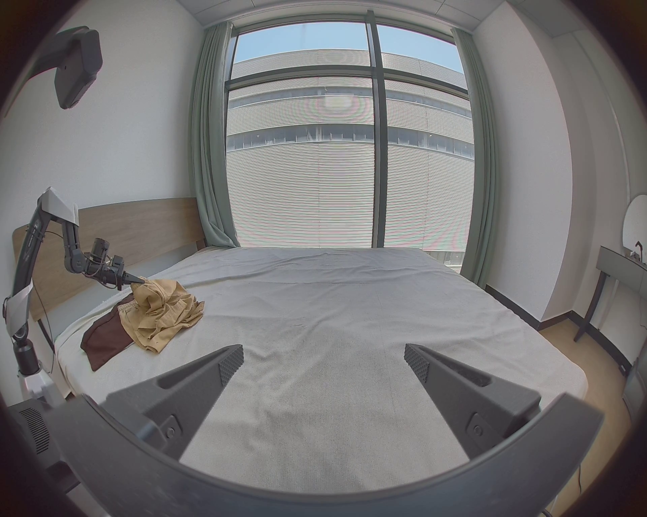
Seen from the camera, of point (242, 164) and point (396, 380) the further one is point (242, 164).
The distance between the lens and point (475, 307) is 0.55 m.
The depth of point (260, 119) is 1.26 m.
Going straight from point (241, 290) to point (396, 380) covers 0.69 m.
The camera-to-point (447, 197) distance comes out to 1.34 m.
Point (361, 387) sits 0.32 m from the camera.
